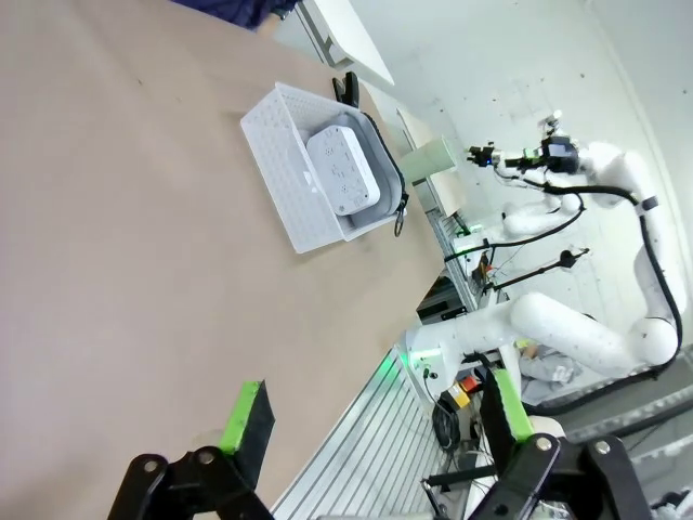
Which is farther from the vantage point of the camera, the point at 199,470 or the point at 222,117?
the point at 222,117

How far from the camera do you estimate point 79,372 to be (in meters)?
0.214

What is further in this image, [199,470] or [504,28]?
[504,28]

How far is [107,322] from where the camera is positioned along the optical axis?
247 mm

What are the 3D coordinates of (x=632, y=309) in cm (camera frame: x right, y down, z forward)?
(271.5, 41.0, 302.0)

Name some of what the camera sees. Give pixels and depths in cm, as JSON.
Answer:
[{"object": "basket", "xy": [284, 174], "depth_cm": 46.6}]

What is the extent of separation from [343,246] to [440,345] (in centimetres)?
51.2

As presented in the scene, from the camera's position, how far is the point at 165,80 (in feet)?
1.234

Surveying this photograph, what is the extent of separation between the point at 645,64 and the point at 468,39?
1.681m

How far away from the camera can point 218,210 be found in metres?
0.392

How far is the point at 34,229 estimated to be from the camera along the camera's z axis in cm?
21.3

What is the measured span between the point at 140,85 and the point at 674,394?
4.141m

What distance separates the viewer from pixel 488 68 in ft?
10.079

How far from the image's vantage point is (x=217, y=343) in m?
0.333

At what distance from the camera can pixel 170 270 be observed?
1.036ft

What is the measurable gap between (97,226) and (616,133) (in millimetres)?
3765

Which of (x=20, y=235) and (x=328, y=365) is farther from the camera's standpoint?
(x=328, y=365)

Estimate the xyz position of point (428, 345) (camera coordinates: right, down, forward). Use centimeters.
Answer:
(21.3, 20.6, 99.9)
